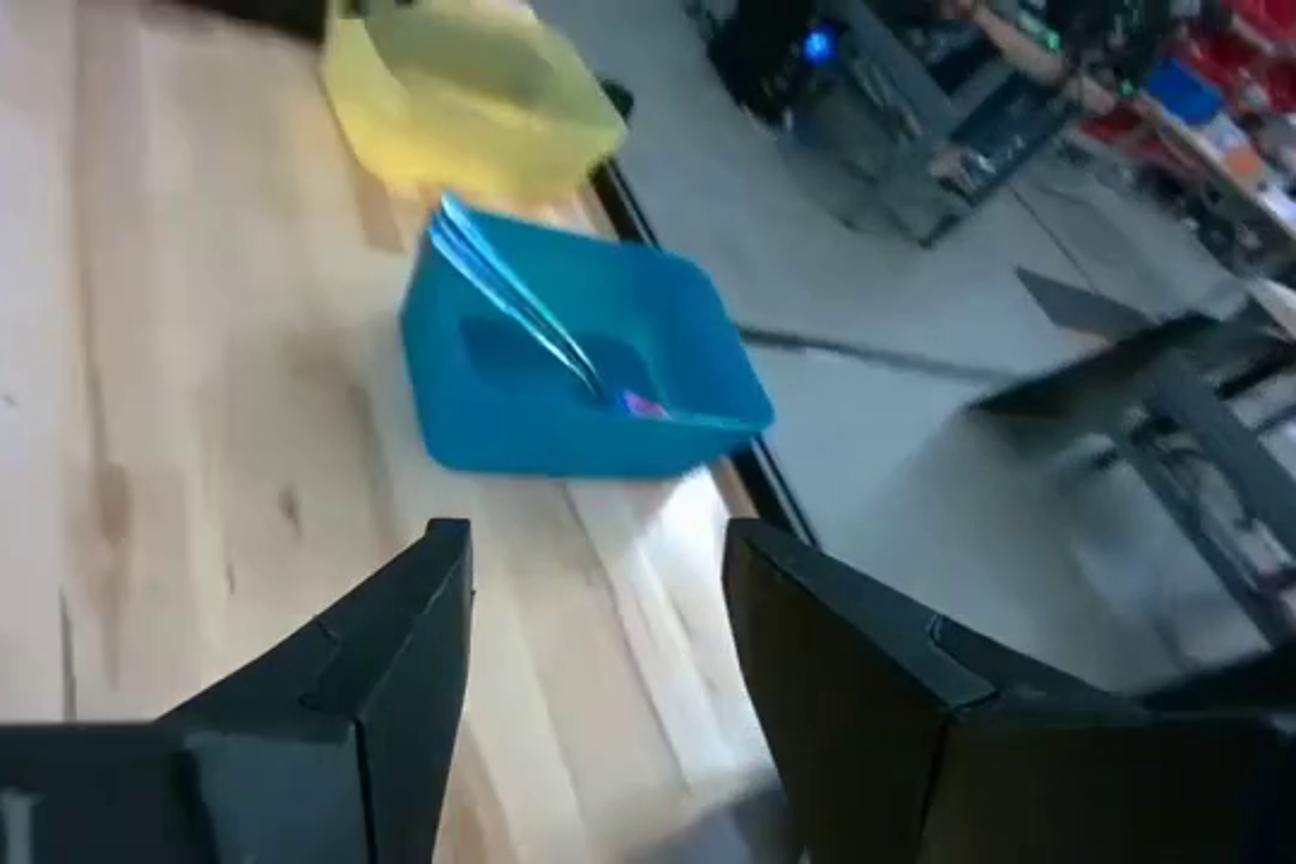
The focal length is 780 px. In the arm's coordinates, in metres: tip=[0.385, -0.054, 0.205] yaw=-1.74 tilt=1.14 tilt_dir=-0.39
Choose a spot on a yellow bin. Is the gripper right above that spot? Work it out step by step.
Yellow bin: at (476, 111)
Going straight down, the gripper lands: below the image
Gap right in the image ~ 0.012 m
Gap up in the image ~ 0.401 m
Image right, in the arm's axes = (cos(yaw), sin(yaw)) = (cos(-1.74), sin(-1.74)) = (-0.168, -0.986)
Image up, in the arm's axes = (-sin(yaw), cos(yaw)) = (0.986, -0.168)
Move = gap right * image right + gap up * image up = 0.012 * (-0.168, -0.986) + 0.401 * (0.986, -0.168) = (0.393, -0.079) m
New position = tip + move = (0.385, -0.054) + (0.393, -0.079) = (0.778, -0.133) m
Distance to move = sqrt(0.393**2 + (-0.079)**2) = 0.401 m
Lined up (within 0.02 m)? 0.401 >= 0.02, so no
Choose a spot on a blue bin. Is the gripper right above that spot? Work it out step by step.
Blue bin: at (512, 421)
Going straight down, the gripper lands: below the image
Gap right in the image ~ 0.050 m
Gap up in the image ~ 0.176 m
Image right, in the arm's axes = (cos(yaw), sin(yaw)) = (cos(-1.74), sin(-1.74)) = (-0.168, -0.986)
Image up, in the arm's axes = (-sin(yaw), cos(yaw)) = (0.986, -0.168)
Move = gap right * image right + gap up * image up = 0.050 * (-0.168, -0.986) + 0.176 * (0.986, -0.168) = (0.165, -0.079) m
New position = tip + move = (0.385, -0.054) + (0.165, -0.079) = (0.550, -0.133) m
Distance to move = sqrt(0.165**2 + (-0.079)**2) = 0.183 m
Lined up (within 0.02 m)? 0.183 >= 0.02, so no
